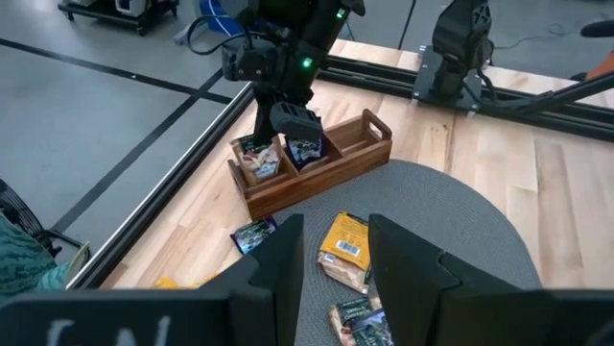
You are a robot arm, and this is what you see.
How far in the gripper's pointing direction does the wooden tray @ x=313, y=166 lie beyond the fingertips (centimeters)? 37.0 centimetres
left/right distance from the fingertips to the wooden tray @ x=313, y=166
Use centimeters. 0.6 centimetres left
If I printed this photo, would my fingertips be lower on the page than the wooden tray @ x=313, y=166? yes
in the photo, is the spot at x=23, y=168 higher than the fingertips yes
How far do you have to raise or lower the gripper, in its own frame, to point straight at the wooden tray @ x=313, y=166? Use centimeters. 9.9 centimetres down
